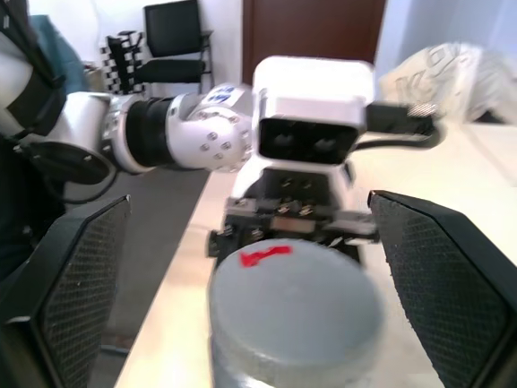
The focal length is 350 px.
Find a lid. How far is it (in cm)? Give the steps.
Position in the image: (293, 308)
Edges: (209, 313), (383, 313)
Size in pixels = 383 − 209 = 174 px
True size ≈ 5.0 cm
Distance = focal length × true size ÷ size in pixels = 350 × 5.0 ÷ 174 = 10.1 cm
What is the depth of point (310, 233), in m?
0.164
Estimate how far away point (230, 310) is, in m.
0.094
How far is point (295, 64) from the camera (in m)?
0.140
